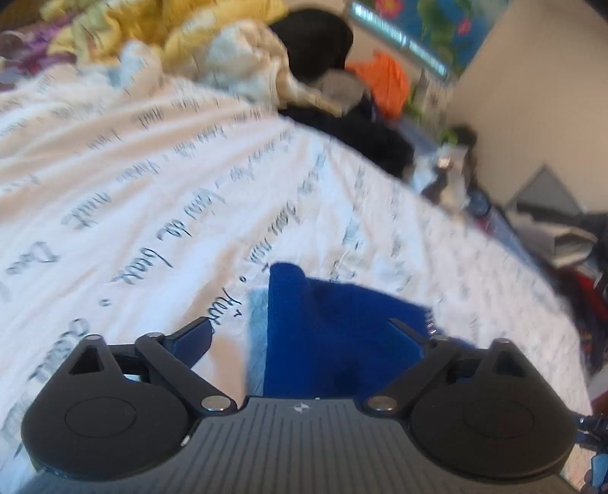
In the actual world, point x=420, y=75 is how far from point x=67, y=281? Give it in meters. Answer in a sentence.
Taking depth into account, point x=420, y=75 and point x=67, y=281 are 2.401m apart.
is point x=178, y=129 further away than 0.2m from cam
Yes.
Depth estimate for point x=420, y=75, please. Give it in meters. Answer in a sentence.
The range from the camera to point x=420, y=75 is 1.742m.
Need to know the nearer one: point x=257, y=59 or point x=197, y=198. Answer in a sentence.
The nearer to the camera, of point x=257, y=59 and point x=197, y=198, is point x=197, y=198.
